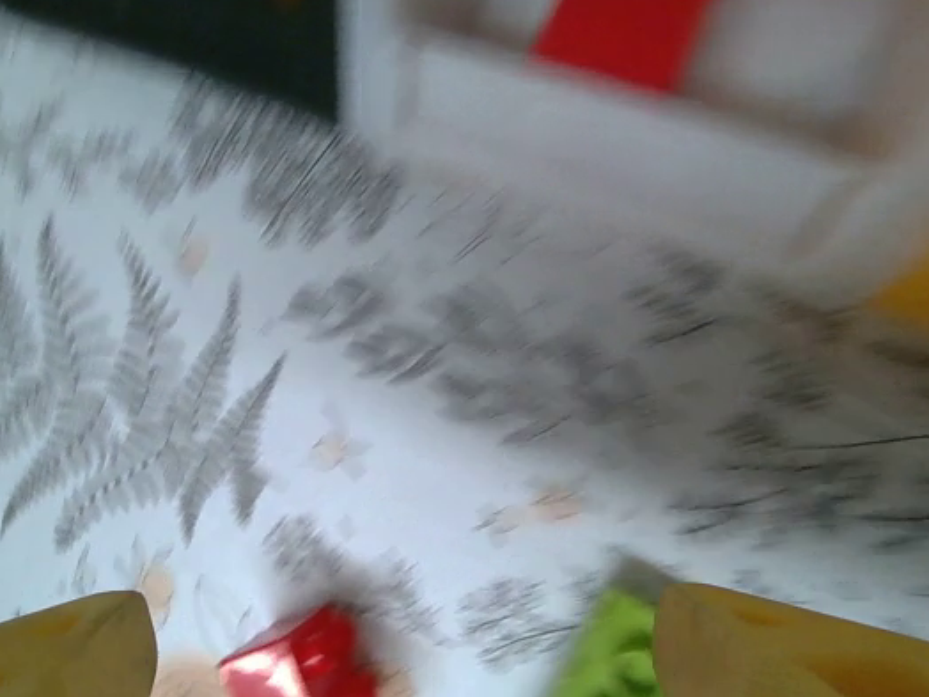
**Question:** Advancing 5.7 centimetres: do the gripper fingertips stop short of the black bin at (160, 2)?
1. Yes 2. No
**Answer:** 1. Yes

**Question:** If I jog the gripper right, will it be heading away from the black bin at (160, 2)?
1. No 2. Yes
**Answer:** 2. Yes

